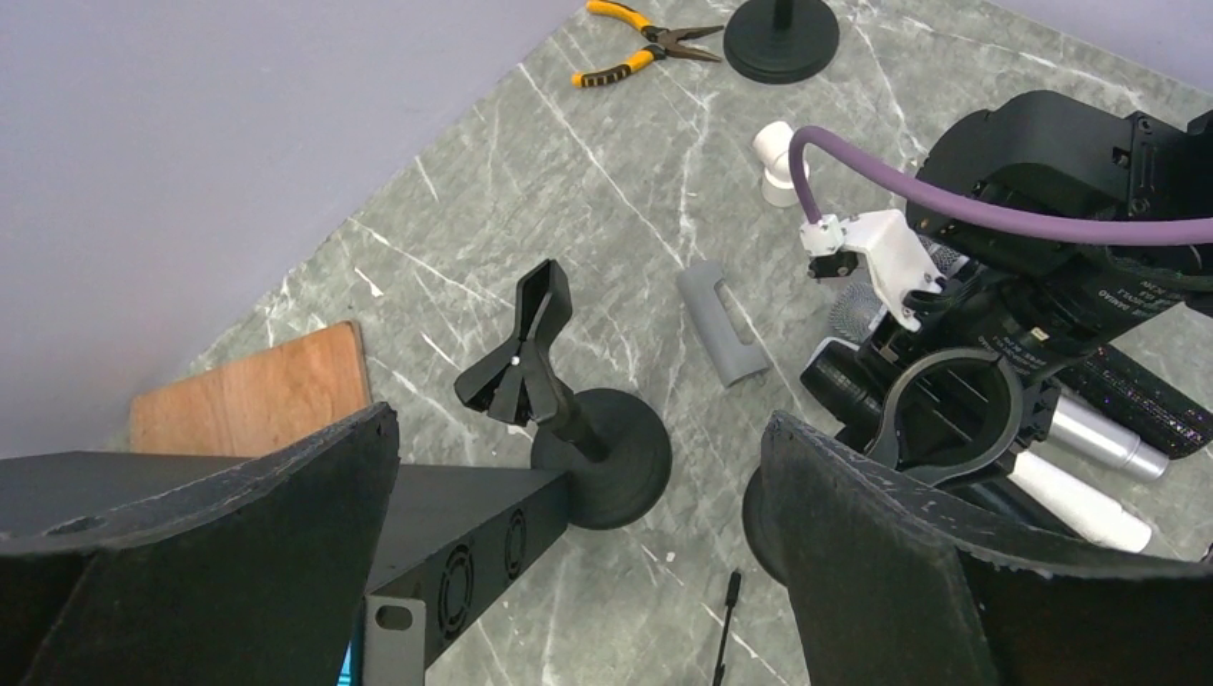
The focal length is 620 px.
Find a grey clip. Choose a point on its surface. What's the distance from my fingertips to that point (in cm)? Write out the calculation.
Where the fingertips would meet: at (579, 419), depth ≈ 14.9 cm
Grey clip: at (738, 358), depth ≈ 48.0 cm
Forward = object depth - fingertip depth = 48.0 - 14.9 = 33.1 cm
Right of the fingertips ≈ 11.0 cm
Down from the fingertips ≈ -0.9 cm
Straight-line distance = sqrt(forward^2 + right^2 + down^2) = sqrt(33.1^2 + 11.0^2 + (-0.9)^2) = 34.9 cm
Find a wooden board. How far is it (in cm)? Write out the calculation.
Location: (238, 410)
Edge pixels: (134, 449), (363, 366)
Size in the image = sqrt((363 - 134)^2 + (449 - 366)^2) = 244 px
Physical size ≈ 22.3 cm
Depth = focal length * physical size / size in the image = 620 * 22.3 / 244 = 56.7 cm
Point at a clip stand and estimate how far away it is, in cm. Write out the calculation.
Location: (781, 32)
Edge pixels: (724, 42), (837, 42)
Size in the image = 837 - 724 = 113 px
Physical size ≈ 10.7 cm
Depth = focal length * physical size / size in the image = 620 * 10.7 / 113 = 58.7 cm
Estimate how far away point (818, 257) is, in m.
0.355
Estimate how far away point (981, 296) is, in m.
0.304
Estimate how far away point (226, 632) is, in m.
0.081
